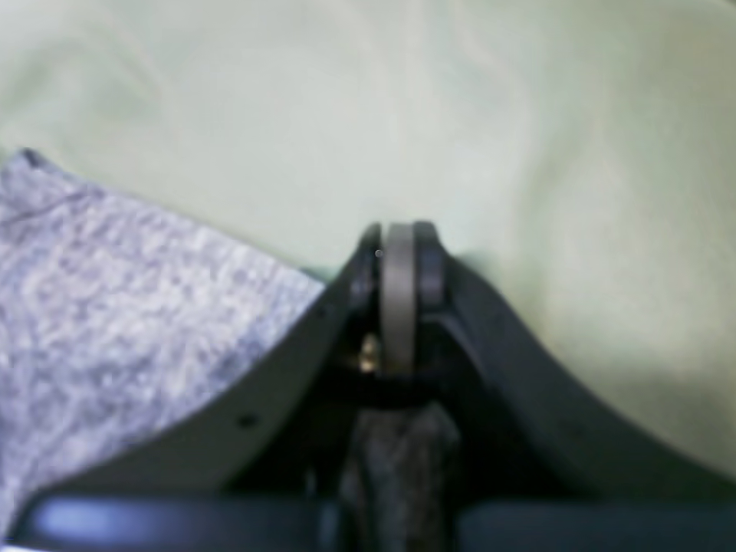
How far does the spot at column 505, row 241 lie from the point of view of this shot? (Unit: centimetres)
From where the picture was taken, the spot at column 505, row 241 is about 14 cm away.
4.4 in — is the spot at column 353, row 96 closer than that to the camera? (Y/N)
N
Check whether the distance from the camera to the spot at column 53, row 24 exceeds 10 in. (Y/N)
N
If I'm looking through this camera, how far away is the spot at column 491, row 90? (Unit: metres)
Along the camera's viewing axis, the spot at column 491, row 90 is 0.15 m out.
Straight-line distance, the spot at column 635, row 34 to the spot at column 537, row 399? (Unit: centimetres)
A straight line from the spot at column 635, row 34 to the spot at column 537, row 399 would be 16 cm long.
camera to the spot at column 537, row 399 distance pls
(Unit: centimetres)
The spot at column 537, row 399 sits 6 cm from the camera.
